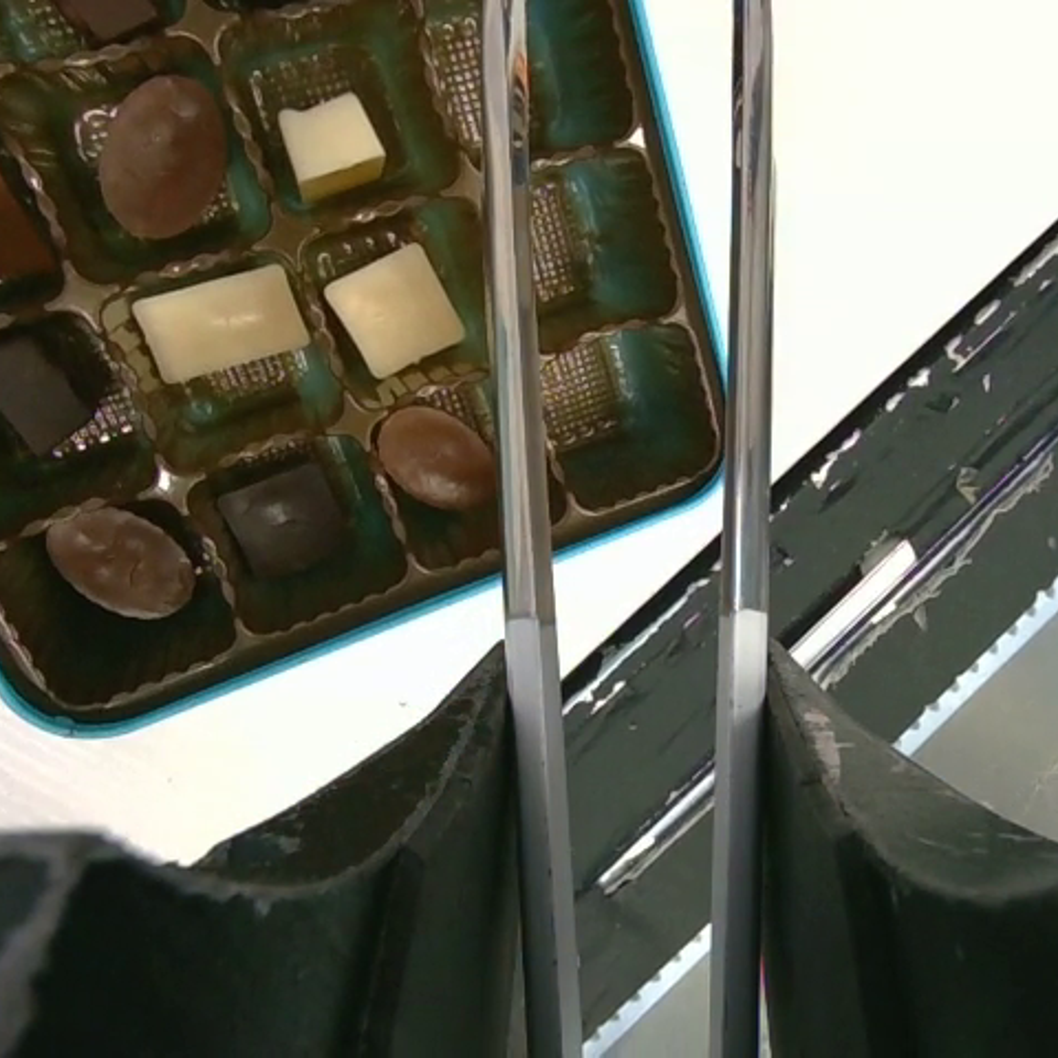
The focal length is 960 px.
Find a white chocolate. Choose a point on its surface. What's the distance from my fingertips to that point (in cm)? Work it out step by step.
Where the fingertips would meet: at (639, 652), depth ~ 14.9 cm
White chocolate: at (225, 320), depth ~ 23.0 cm
Forward = object depth - fingertip depth = 23.0 - 14.9 = 8.1 cm
Right of the fingertips ~ -10.1 cm
Down from the fingertips ~ -7.0 cm
Distance = sqrt(forward**2 + right**2 + down**2) = sqrt(8.1**2 + (-10.1)**2 + (-7.0)**2) = 14.7 cm
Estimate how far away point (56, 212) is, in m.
0.194
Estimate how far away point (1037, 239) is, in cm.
33.6
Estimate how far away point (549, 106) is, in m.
0.235
